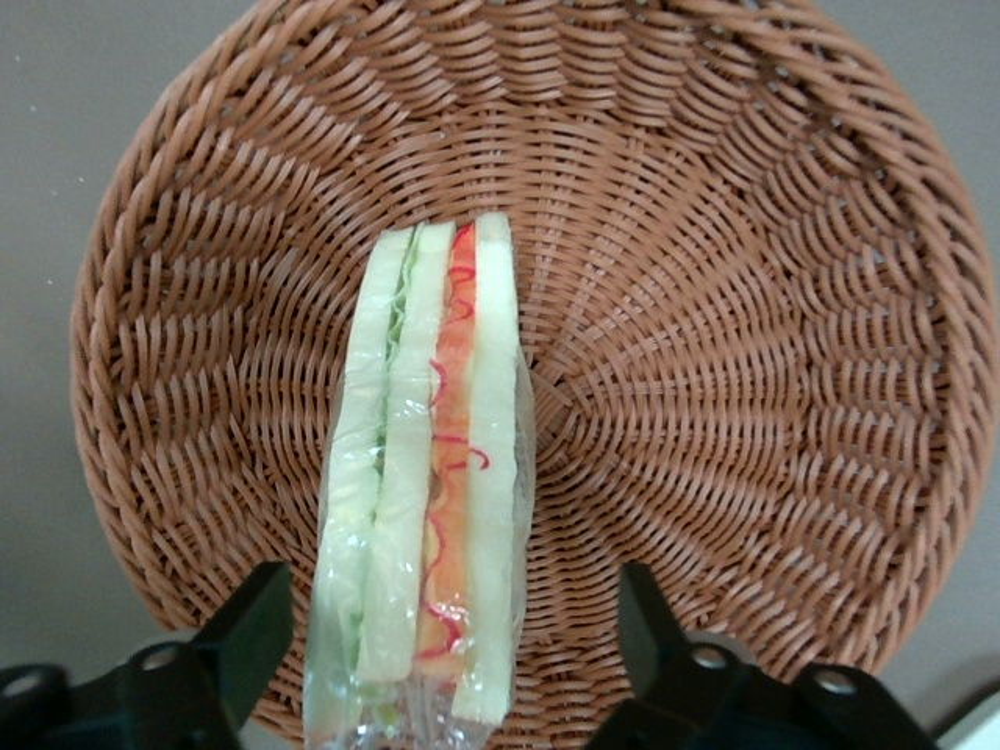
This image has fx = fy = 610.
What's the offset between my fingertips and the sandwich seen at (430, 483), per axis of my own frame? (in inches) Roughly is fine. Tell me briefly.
Move 0 inches to the left, 1 inch up and 0 inches back.
